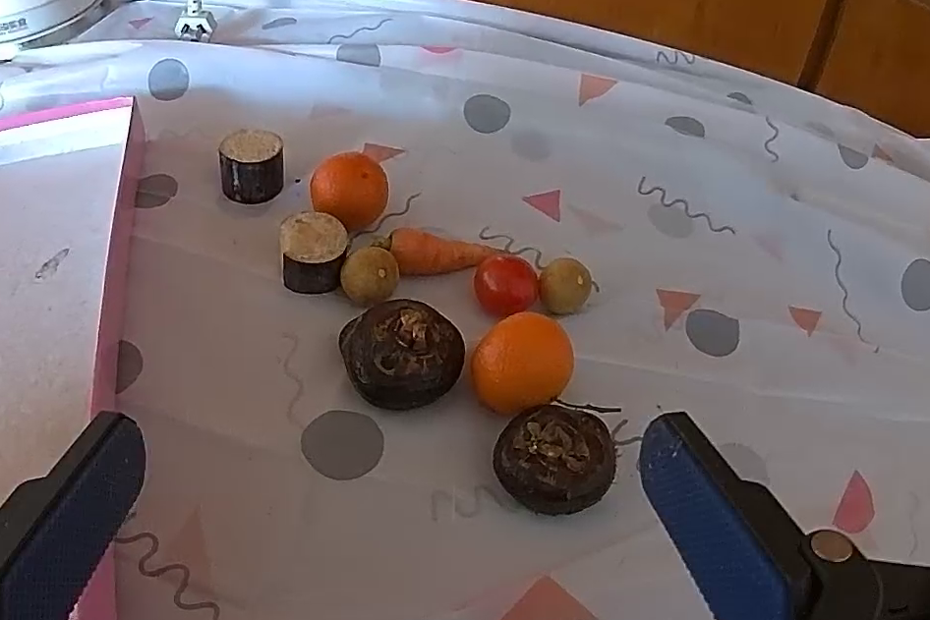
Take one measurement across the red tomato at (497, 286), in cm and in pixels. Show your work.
Physical size: about 2.9 cm
Endpoints: (474, 291), (538, 278)
Size in the image = sqrt((538 - 474)^2 + (291 - 278)^2) = 65 px
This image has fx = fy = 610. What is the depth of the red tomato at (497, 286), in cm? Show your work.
Depth = focal length * physical size / size in the image = 610 * 2.9 / 65 = 27.2 cm
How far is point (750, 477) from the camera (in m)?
0.208
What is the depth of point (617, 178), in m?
0.361
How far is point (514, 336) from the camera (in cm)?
22.1
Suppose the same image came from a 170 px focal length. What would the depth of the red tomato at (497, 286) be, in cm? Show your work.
Depth = focal length * physical size / size in the image = 170 * 2.9 / 65 = 7.6 cm
